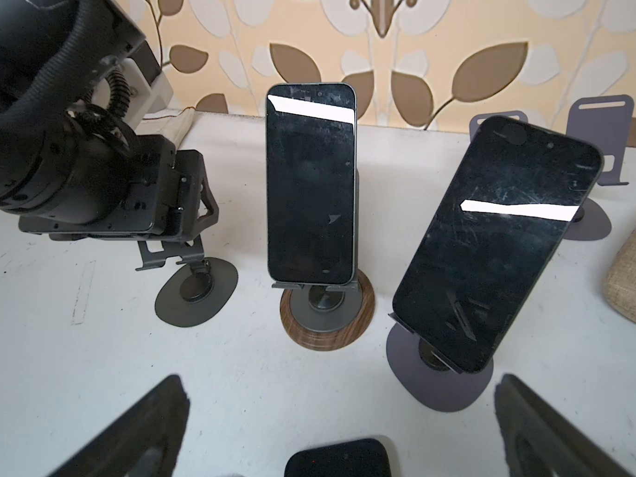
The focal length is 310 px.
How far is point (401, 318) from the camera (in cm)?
22.5
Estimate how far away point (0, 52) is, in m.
0.128
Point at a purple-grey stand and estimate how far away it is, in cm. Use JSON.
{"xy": [438, 378], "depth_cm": 25.1}
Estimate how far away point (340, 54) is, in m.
0.538
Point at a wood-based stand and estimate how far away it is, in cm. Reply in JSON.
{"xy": [326, 324], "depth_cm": 28.6}
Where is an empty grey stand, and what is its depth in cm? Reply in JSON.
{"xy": [193, 299], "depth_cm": 33.0}
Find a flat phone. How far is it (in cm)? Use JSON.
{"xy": [340, 471], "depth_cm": 21.4}
